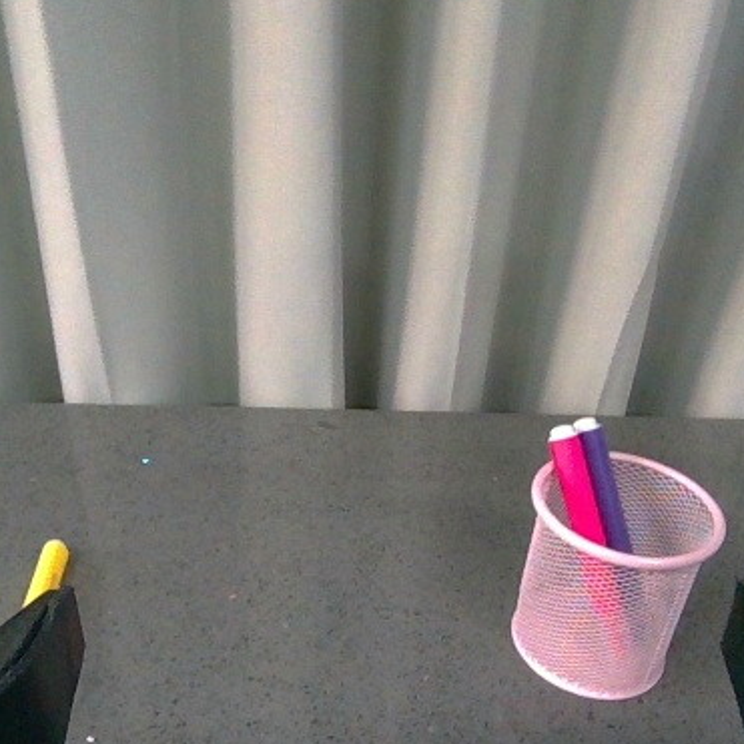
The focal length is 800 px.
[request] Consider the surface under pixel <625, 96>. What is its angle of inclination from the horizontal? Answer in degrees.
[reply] 87
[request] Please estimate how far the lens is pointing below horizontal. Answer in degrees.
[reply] 25
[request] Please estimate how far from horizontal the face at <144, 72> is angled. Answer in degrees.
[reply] 86
